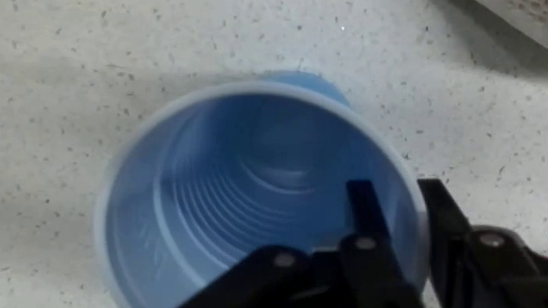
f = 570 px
Q1. Now find how far the spot at pixel (422, 150) is from the spot at pixel (1, 267).
(a) 0.11 m
(b) 0.23 m
A1. b

Q2. Is the spot at pixel (1, 267) more than 0.18 m from where the picture was taken?
(a) No
(b) Yes
A2. b

Q3. Taking depth into account, what's the distance between the spot at pixel (318, 30) and the spot at pixel (34, 102)?
(a) 0.14 m
(b) 0.23 m
(c) 0.39 m
A3. a

Q4. the depth at the spot at pixel (512, 152)?
(a) 0.16 m
(b) 0.44 m
(c) 0.26 m
A4. c

Q5. Estimate, in the real 3D scene, the distance from the spot at pixel (416, 131) to the spot at pixel (17, 102).
(a) 0.05 m
(b) 0.09 m
(c) 0.38 m
(d) 0.19 m
A5. d

